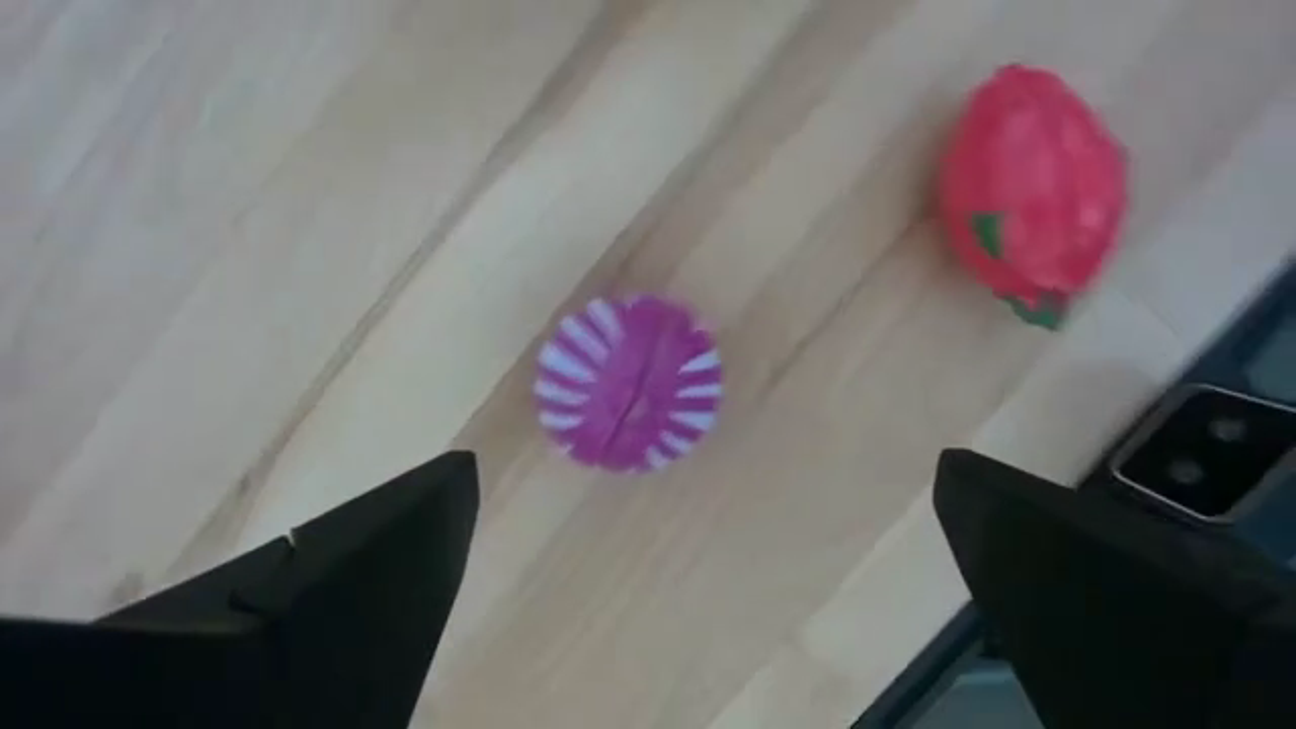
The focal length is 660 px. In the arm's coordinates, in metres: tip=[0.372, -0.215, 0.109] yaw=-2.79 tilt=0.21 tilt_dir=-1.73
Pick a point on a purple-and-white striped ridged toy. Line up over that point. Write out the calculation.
Purple-and-white striped ridged toy: at (630, 381)
Spot straight below the gripper: (663, 395)
Offset right in the picture ≈ -0.009 m
Offset up in the picture ≈ 0.003 m
Picture right, in the arm's axes = (cos(yaw), sin(yaw)) = (cos(-2.79), sin(-2.79)) = (-0.939, -0.344)
Picture up, in the arm's axes = (-sin(yaw), cos(yaw)) = (0.344, -0.939)
Move = offset right * picture right + offset up * picture up = -0.009 * (-0.939, -0.344) + 0.003 * (0.344, -0.939) = (0.009, 0.000) m
Target = tip + move = (0.372, -0.215) + (0.009, 0.000) = (0.381, -0.215) m
Length of the move = sqrt(0.009^2 + 0.000^2) = 0.009 m
Lined up before moving (within 0.02 m)? 0.009 < 0.02, so yes
